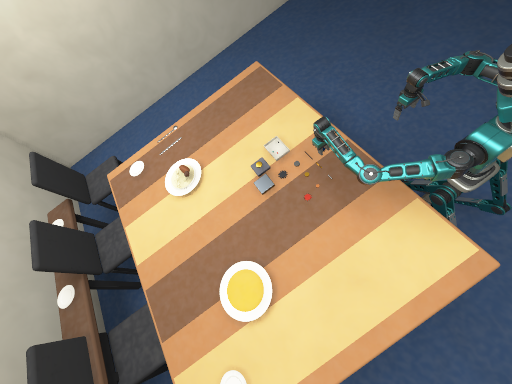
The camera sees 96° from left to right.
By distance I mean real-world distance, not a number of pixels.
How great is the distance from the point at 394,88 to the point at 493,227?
1.466 meters

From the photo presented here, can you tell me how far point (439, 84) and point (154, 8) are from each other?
308.4 cm

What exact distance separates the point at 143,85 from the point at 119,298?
8.659ft

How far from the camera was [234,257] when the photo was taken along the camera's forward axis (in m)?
1.344

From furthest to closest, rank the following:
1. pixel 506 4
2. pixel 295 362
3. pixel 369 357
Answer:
pixel 506 4, pixel 295 362, pixel 369 357

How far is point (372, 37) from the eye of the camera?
2.611 metres

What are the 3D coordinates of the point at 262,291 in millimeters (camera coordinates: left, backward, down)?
(-34, -1207, 520)

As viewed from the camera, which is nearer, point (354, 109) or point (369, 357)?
point (369, 357)

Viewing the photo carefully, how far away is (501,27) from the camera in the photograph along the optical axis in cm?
218.9

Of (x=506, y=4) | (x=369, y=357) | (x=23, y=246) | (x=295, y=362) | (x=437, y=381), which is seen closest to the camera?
(x=369, y=357)

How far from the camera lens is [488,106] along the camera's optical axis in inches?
77.03

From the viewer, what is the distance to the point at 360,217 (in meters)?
1.220

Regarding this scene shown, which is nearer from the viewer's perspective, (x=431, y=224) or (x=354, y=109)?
(x=431, y=224)

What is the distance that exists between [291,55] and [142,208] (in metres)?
2.532

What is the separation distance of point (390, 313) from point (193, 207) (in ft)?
4.044

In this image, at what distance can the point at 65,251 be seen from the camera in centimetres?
172.5

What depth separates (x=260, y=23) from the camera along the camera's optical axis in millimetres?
3323

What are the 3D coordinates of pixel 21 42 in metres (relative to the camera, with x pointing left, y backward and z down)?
(2.287, -2.253, -1.458)

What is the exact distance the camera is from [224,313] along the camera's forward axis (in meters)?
1.244

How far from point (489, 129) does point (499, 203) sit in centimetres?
77.7

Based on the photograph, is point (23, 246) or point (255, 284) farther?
point (23, 246)

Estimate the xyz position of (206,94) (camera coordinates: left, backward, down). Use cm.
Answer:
(66.4, -309.6, -130.7)

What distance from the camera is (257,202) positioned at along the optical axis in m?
1.433
